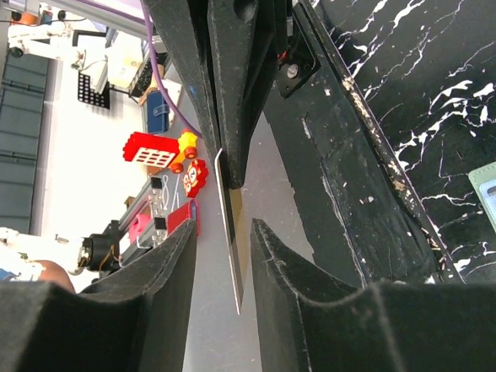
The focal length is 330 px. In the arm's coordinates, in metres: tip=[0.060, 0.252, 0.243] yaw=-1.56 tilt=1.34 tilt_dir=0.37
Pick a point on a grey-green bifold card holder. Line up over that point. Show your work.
Grey-green bifold card holder: at (483, 176)
Spot straight below the gripper: (451, 250)
Offset right in the picture: about 0.035 m
Offset up in the picture: about 0.055 m
Picture right, in the arm's axes = (cos(yaw), sin(yaw)) = (cos(-1.56), sin(-1.56)) = (0.011, -1.000)
Picture up, in the arm's axes = (-sin(yaw), cos(yaw)) = (1.000, 0.011)
Move = offset right * picture right + offset up * picture up = 0.035 * (0.011, -1.000) + 0.055 * (1.000, 0.011) = (0.055, -0.034) m
New position = tip + move = (0.060, 0.252) + (0.055, -0.034) = (0.115, 0.218) m
Length of the move = sqrt(0.055^2 + (-0.034)^2) = 0.065 m
Already lined up (within 0.02 m)? 0.065 >= 0.02, so no
